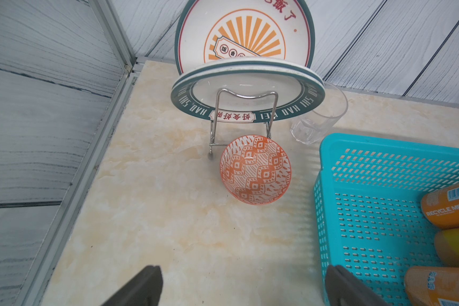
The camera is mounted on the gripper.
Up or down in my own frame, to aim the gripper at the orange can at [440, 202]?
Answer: down
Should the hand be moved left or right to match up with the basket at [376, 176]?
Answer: right
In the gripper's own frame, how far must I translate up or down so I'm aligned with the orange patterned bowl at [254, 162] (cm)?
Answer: down 5.3 centimetres
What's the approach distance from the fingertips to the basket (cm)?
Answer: 21.4 centimetres
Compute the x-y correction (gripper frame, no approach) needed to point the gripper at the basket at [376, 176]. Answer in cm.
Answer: right 24.5 centimetres, down 6.6 centimetres
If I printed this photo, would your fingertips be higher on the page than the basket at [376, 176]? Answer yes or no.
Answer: no
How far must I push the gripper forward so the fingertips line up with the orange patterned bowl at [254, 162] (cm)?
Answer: 23.9 centimetres
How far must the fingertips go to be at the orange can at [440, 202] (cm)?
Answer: 40.5 centimetres
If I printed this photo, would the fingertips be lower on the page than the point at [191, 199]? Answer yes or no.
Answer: yes
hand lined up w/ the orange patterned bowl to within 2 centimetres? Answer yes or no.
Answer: no
